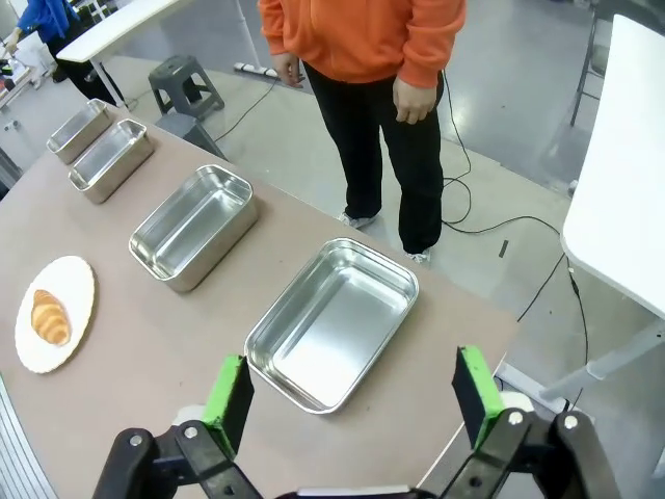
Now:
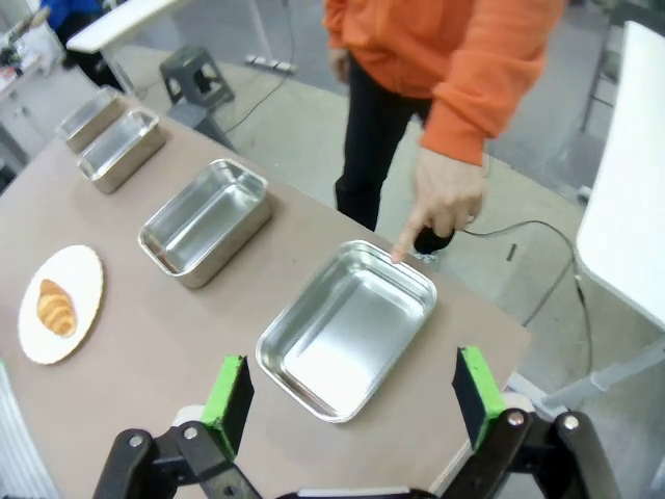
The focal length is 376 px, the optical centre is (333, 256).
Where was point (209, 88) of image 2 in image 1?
[198, 97]
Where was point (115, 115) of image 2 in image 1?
[105, 126]
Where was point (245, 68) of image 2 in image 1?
[234, 75]
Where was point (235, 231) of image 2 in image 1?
[221, 234]
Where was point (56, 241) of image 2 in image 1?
[50, 252]
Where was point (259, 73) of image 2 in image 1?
[248, 80]
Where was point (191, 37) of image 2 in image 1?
[180, 46]
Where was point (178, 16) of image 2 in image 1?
[166, 24]
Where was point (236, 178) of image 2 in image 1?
[223, 183]
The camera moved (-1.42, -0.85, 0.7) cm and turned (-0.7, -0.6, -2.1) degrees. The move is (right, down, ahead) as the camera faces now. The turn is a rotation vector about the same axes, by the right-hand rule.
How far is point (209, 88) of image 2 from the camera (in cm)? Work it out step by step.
Match in image 1: (198, 97)
Lens distortion: too large to triangulate
Depth ≈ 217.2 cm
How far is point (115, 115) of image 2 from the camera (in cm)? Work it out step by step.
Match in image 1: (105, 126)
Lens distortion: too large to triangulate
Depth ≈ 78.4 cm
